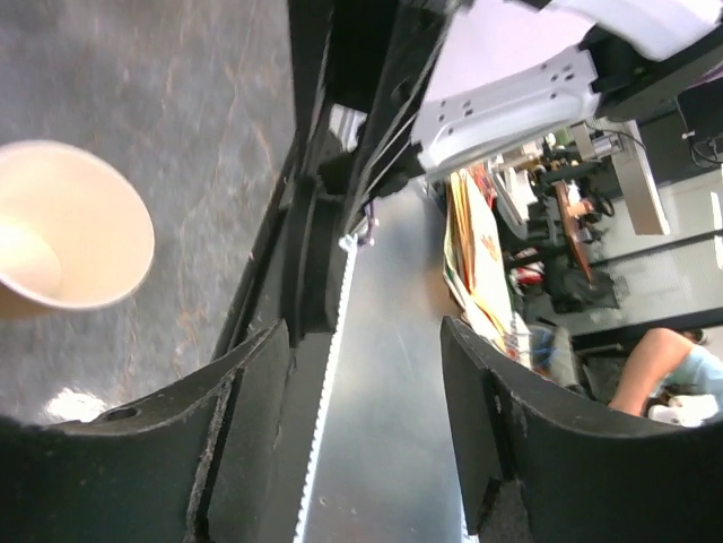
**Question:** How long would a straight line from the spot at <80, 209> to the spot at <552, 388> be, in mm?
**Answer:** I get 283 millimeters.

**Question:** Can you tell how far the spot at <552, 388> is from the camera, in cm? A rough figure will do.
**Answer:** About 9 centimeters.

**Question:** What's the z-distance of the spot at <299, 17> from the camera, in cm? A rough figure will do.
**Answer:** The depth is 19 centimeters.

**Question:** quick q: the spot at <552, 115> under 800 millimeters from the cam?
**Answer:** Yep

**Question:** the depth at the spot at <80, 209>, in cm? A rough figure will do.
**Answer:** Its depth is about 27 centimeters.

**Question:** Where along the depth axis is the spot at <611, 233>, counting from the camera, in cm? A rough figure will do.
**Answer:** It's roughly 444 centimeters from the lens.

